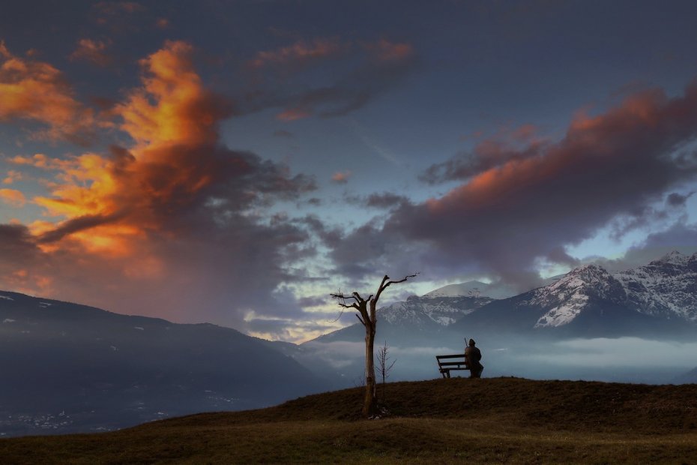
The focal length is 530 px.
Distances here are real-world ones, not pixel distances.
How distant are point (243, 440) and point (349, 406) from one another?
15895mm

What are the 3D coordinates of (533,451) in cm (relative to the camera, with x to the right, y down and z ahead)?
(1012, 1201, 2898)

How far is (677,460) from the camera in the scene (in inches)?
984

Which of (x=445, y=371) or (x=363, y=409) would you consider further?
(x=445, y=371)

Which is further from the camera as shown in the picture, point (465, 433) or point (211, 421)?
point (211, 421)

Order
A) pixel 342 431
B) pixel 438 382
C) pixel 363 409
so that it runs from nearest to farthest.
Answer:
pixel 342 431 → pixel 363 409 → pixel 438 382

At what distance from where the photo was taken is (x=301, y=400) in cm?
5484

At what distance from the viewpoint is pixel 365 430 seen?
115ft

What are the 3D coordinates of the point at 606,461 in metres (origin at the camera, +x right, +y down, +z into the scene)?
(12.66, 11.23, 25.95)

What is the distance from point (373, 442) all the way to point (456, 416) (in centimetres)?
1235

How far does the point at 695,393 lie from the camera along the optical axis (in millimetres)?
39062

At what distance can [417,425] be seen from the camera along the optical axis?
36.2 metres

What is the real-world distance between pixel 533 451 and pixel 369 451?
9.21m

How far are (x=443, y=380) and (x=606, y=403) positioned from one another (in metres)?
17.5

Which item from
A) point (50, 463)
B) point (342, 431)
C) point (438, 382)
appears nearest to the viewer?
point (50, 463)

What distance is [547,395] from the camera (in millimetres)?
43656

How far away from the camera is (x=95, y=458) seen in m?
31.6

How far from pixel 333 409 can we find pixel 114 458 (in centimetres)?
2176

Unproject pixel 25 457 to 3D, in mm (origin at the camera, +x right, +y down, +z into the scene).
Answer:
(-18813, 13132, 30859)

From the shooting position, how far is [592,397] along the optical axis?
4197 cm

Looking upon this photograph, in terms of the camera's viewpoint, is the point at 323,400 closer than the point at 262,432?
No

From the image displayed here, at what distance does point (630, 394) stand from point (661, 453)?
1679 centimetres

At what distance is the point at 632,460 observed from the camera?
2552cm
